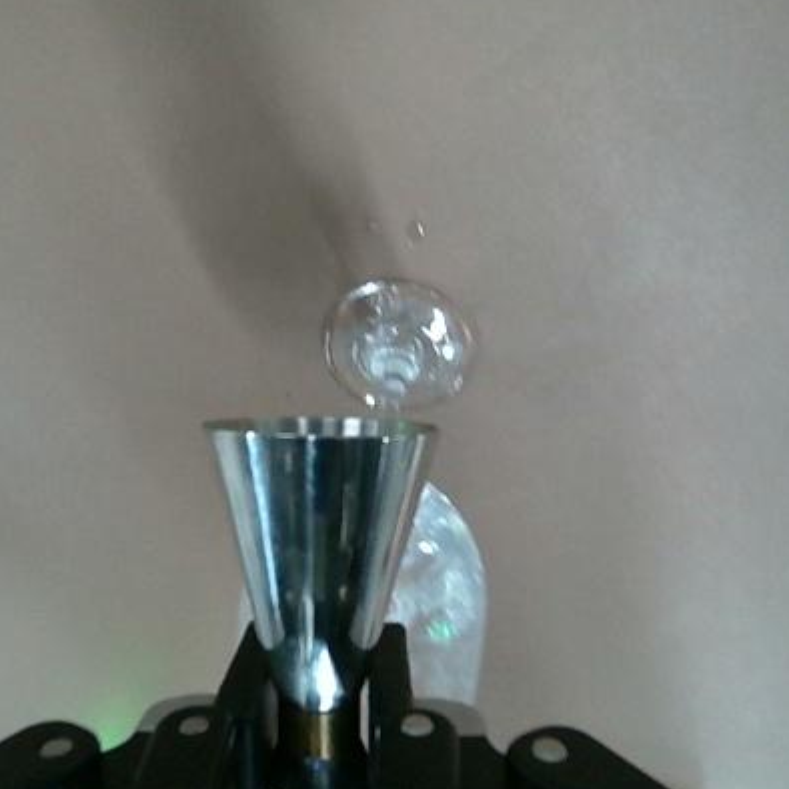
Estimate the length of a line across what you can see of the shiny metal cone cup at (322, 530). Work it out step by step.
Real size: about 5.1 cm
Endpoints: (322, 417), (322, 711)
Size in the image = 711 - 417 = 294 px
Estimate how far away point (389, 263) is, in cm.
33.3
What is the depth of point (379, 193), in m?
0.31
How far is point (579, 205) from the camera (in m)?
0.31
